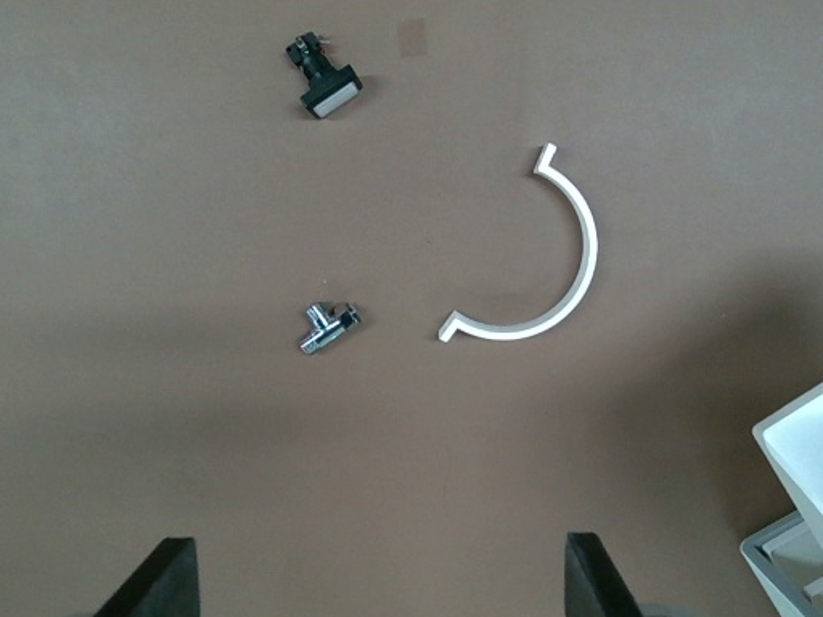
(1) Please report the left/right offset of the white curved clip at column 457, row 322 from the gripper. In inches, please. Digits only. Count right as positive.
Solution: 1.5
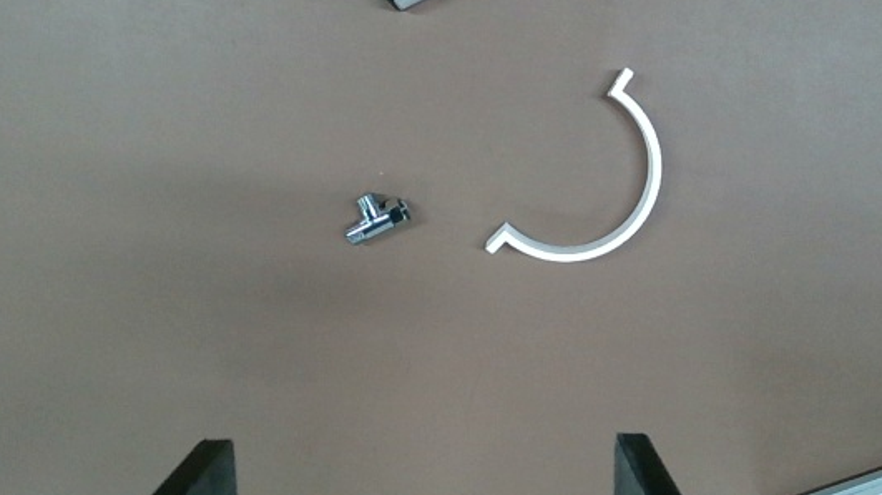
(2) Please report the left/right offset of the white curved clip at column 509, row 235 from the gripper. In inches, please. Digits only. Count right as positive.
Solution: 1.8
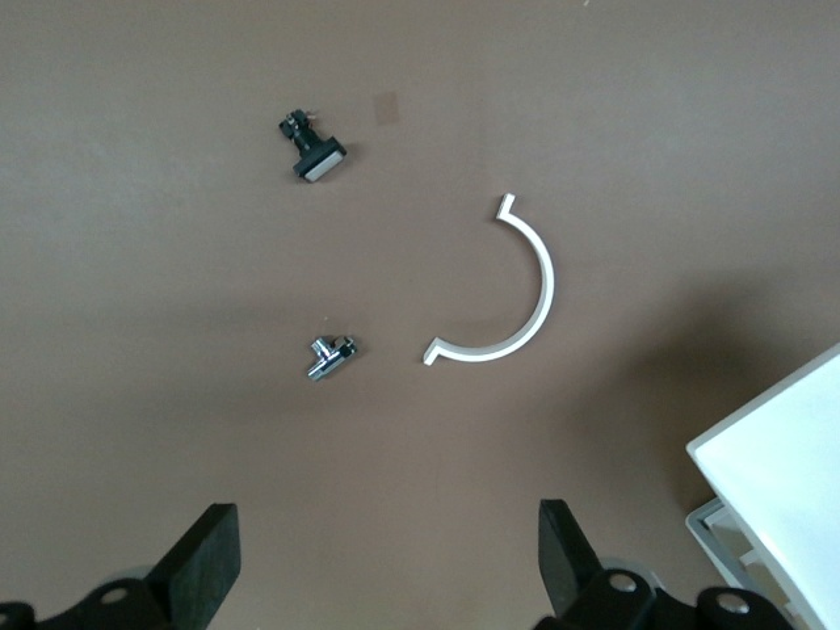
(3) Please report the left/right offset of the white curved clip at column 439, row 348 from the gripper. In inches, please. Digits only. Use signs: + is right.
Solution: 1.0
